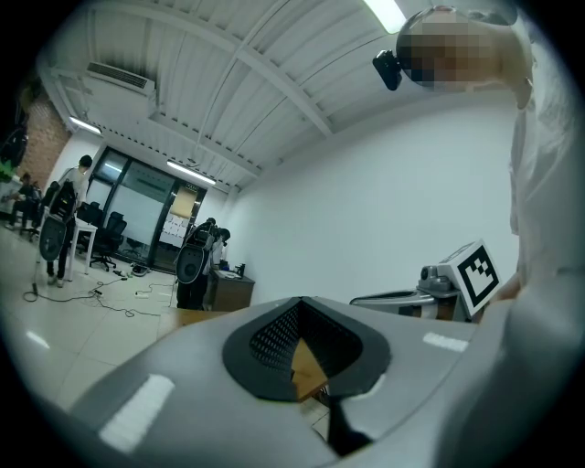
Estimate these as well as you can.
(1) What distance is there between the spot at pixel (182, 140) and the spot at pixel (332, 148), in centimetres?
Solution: 289.9cm
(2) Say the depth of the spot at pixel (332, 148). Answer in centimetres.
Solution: 148.6cm
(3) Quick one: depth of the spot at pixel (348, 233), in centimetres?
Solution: 104.4cm
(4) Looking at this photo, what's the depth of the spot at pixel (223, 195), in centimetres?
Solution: 367.0cm
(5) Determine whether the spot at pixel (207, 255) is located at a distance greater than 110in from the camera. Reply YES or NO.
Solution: NO
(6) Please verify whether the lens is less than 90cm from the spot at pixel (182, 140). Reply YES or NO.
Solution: NO
